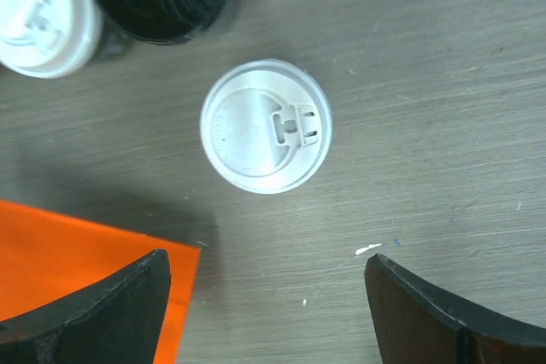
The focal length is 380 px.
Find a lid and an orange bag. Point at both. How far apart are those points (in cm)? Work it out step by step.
Lid: at (266, 120), depth ≈ 24.7 cm
Orange bag: at (1, 254), depth ≈ 27.4 cm
Difference in the image plane ≈ 21.5 cm
Depth difference = 27.4 - 24.7 = 2.7 cm
Straight-line distance = √(difference in the image plane² + depth difference²) = √(21.5² + 2.7²) = 21.7 cm
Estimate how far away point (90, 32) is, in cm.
24.4
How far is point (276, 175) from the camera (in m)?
0.26
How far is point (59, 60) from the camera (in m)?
0.25
